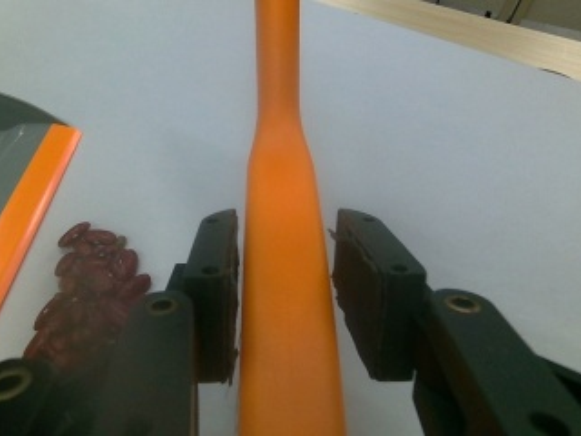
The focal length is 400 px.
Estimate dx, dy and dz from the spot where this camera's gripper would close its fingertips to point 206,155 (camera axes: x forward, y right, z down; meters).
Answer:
(0.107, -0.046, -0.042)

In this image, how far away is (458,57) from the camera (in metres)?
0.293

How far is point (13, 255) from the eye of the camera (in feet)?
0.564

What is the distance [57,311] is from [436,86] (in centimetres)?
25.7

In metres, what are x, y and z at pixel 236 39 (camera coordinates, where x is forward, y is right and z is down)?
(0.298, -0.042, -0.137)

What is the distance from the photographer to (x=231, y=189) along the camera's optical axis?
0.205 metres

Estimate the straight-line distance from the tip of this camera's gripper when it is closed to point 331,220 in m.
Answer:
0.087

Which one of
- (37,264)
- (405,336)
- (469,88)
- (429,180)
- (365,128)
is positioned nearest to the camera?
(405,336)

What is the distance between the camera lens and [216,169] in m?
0.213

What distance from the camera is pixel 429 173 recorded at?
221 millimetres

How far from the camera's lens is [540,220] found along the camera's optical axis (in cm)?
20.5

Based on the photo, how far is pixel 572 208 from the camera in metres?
0.212

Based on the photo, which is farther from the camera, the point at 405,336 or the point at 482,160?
the point at 482,160

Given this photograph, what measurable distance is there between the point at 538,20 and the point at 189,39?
1269 mm

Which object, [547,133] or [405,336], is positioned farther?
[547,133]

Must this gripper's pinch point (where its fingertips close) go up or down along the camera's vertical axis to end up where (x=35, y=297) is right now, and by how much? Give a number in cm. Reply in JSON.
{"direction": "down", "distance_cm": 2.8}

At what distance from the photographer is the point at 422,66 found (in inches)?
11.15

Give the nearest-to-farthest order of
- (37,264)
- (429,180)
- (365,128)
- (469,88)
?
(37,264)
(429,180)
(365,128)
(469,88)

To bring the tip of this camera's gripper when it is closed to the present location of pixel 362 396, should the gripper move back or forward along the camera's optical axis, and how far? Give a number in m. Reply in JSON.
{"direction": "forward", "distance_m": 0.035}

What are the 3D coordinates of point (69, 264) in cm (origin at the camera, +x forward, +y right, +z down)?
(17.0, -10.1, 2.1)

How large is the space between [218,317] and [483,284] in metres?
0.146

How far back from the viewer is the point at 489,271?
0.186m

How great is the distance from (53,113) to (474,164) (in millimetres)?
254

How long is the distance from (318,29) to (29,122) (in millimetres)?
218

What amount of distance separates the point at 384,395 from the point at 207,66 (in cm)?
23.3

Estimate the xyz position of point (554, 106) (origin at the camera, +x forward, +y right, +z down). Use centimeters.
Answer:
(26.2, 16.3, -7.0)

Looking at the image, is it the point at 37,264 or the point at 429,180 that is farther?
the point at 429,180
